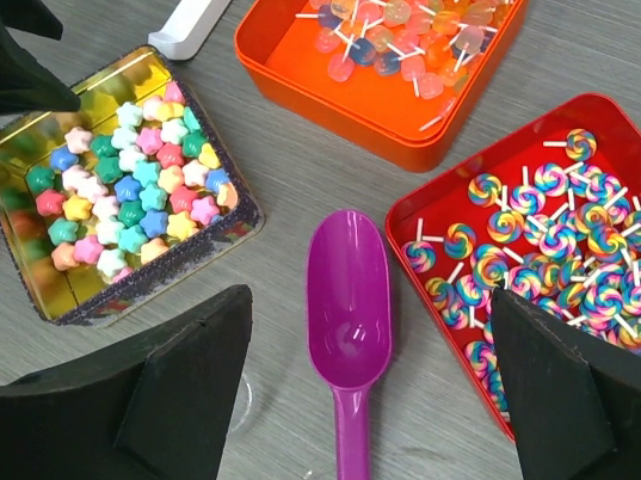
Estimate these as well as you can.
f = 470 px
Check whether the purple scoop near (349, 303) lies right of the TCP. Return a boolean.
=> False
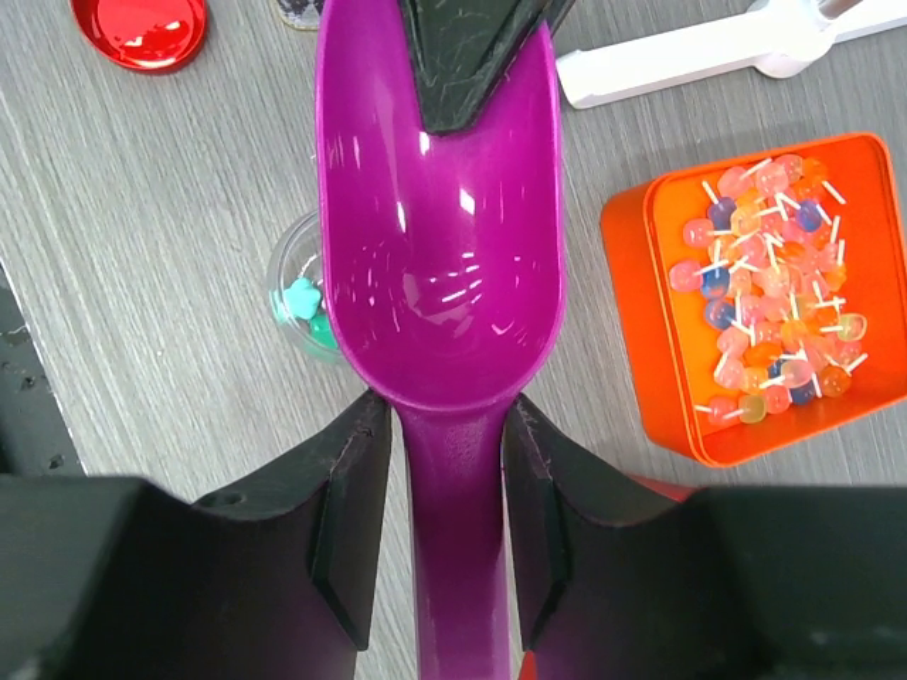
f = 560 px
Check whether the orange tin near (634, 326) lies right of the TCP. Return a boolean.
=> True
